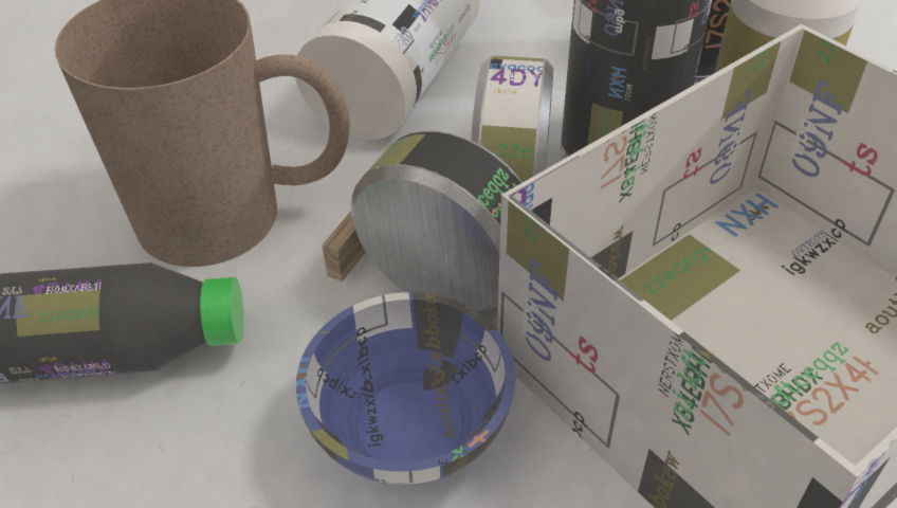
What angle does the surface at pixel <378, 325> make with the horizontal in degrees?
71 deg
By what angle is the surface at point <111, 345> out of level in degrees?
68 deg
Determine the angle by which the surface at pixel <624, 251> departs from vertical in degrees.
0 deg
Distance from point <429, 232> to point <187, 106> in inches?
4.6 inches
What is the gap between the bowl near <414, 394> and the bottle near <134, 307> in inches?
1.6 inches
